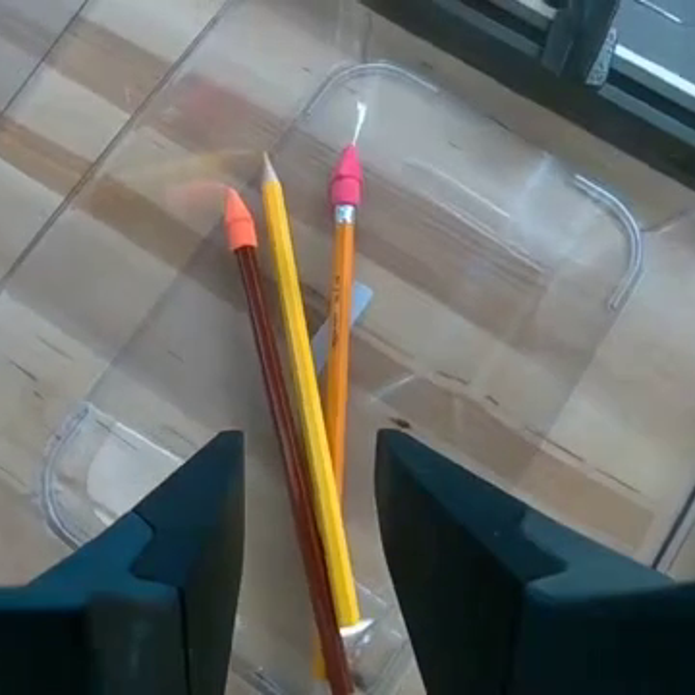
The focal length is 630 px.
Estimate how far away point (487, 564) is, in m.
0.07
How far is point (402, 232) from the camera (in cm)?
25.1
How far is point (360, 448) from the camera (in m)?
0.23
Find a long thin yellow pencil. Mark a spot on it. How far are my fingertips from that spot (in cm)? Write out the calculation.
Where the fingertips would meet: at (318, 458), depth ≈ 10.9 cm
Long thin yellow pencil: at (331, 524), depth ≈ 21.2 cm
Ahead = object depth − fingertip depth = 21.2 − 10.9 = 10.3 cm
Right of the fingertips ≈ 1.4 cm
Down from the fingertips ≈ 4.0 cm
Straight-line distance = √(ahead² + right² + down²) = √(10.3² + 1.4² + 4.0²) = 11.1 cm
